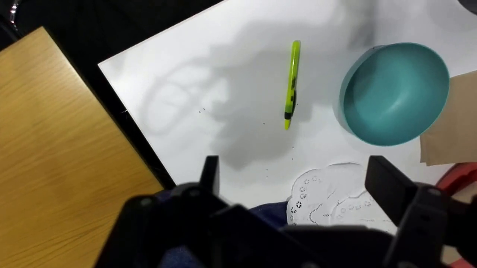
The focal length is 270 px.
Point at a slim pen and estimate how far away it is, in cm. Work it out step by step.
Pixel: (291, 85)
Edge pixels: (287, 129), (297, 40)
Apparent size = √((297 − 287)² + (129 − 40)²) = 90 px
Real size ≈ 15.7 cm
Distance from the camera = focal length × real size ÷ apparent size = 270 × 15.7 ÷ 90 = 47.1 cm
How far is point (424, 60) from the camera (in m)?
0.445
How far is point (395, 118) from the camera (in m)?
0.503
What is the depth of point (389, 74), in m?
0.485
